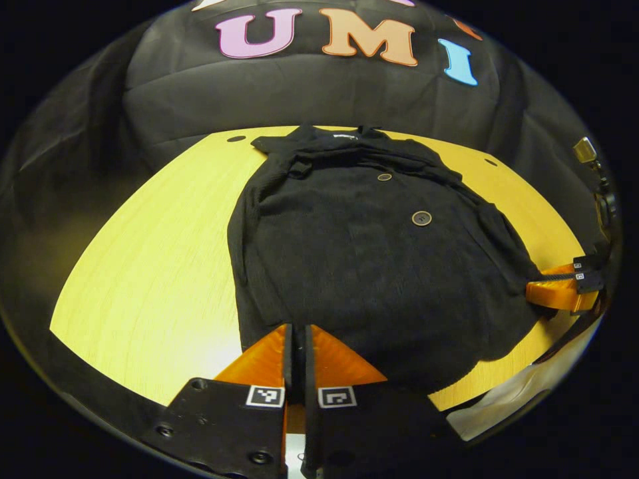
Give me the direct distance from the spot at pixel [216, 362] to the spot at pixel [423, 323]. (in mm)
148 mm
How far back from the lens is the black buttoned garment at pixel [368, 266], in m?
0.167 m
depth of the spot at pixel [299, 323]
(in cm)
13.2 cm
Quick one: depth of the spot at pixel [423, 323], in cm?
12.8 cm
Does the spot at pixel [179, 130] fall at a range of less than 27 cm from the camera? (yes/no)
No
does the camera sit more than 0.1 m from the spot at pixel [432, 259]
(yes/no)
Yes
